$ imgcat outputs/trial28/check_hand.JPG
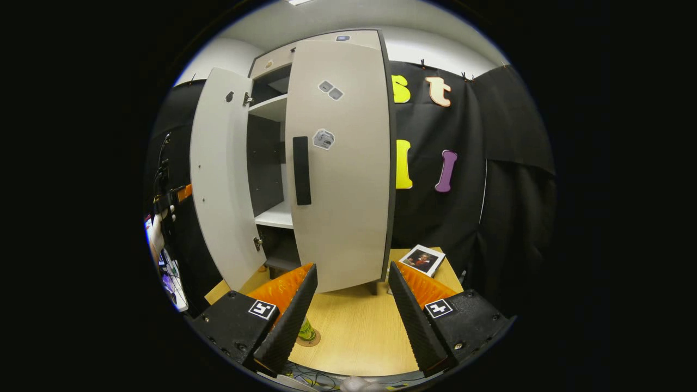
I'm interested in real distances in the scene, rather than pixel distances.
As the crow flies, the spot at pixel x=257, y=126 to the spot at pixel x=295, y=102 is 371 mm.
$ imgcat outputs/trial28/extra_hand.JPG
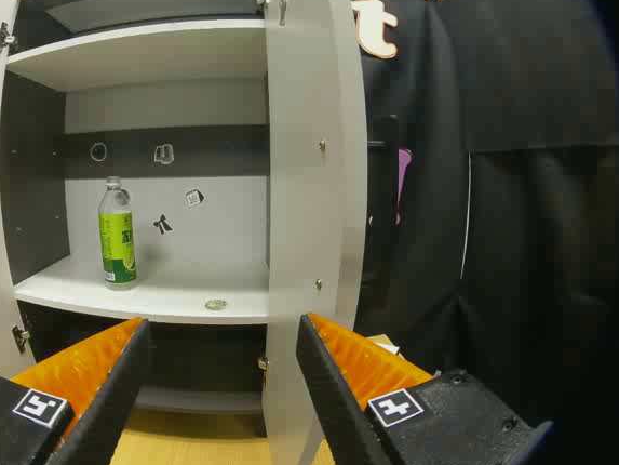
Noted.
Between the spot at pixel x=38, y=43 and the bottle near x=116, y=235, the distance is 520 mm.
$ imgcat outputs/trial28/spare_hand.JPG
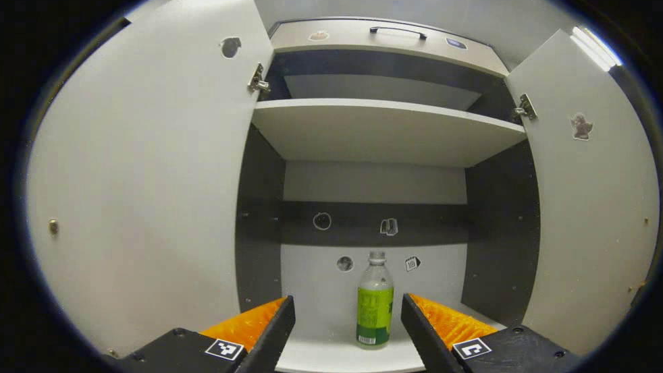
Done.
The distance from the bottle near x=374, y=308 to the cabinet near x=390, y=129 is 329 mm.
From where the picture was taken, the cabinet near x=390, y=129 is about 335 mm away.
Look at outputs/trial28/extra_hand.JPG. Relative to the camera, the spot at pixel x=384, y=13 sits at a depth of 966 mm.
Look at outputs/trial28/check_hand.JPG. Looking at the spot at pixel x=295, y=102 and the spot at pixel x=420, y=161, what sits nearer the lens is the spot at pixel x=295, y=102.
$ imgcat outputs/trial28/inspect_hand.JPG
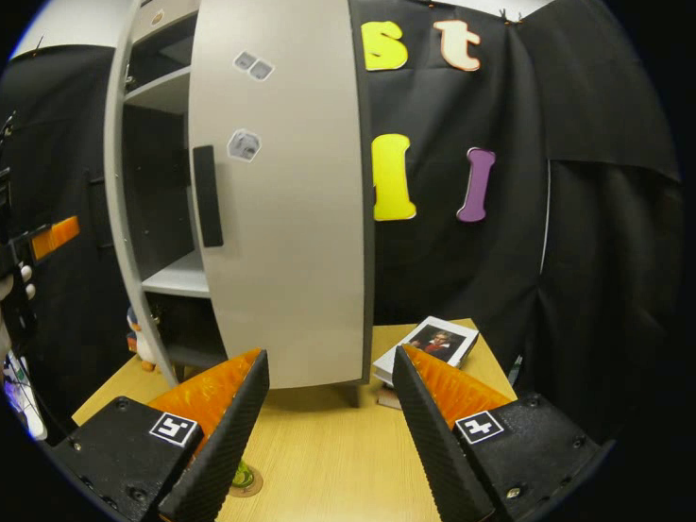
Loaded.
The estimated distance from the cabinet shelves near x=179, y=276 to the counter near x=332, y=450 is 525 mm.
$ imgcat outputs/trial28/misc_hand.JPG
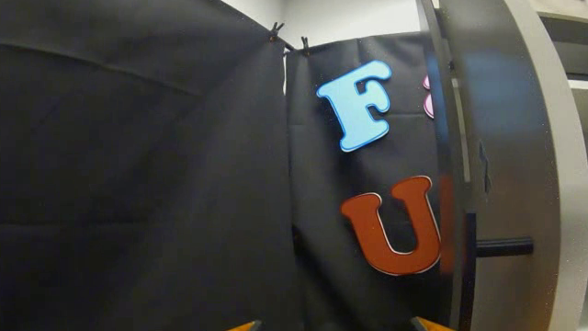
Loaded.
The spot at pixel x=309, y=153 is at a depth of 1034 mm.
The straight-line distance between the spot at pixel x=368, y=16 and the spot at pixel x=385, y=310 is 1515 mm.
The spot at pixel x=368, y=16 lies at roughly 1326 mm from the camera.
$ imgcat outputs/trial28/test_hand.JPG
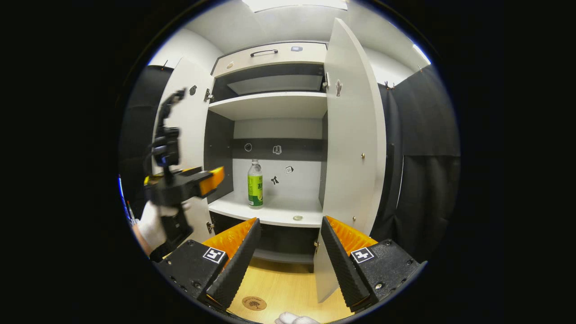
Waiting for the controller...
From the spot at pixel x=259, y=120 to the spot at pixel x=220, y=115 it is 218 mm.
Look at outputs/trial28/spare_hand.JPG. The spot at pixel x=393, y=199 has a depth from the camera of 481 mm.
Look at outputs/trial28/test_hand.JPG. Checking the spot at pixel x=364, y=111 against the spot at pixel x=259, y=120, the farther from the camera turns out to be the spot at pixel x=259, y=120.
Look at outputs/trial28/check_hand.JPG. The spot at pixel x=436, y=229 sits 1013 mm from the camera.
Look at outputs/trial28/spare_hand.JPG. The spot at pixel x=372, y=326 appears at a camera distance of 286 mm.
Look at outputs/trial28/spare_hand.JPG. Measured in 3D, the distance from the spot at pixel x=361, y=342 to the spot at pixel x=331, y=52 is 581 mm.
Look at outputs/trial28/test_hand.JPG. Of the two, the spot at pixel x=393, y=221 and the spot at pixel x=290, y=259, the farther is the spot at pixel x=393, y=221.
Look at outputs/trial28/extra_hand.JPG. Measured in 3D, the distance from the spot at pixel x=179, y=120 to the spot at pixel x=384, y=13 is 994 mm.
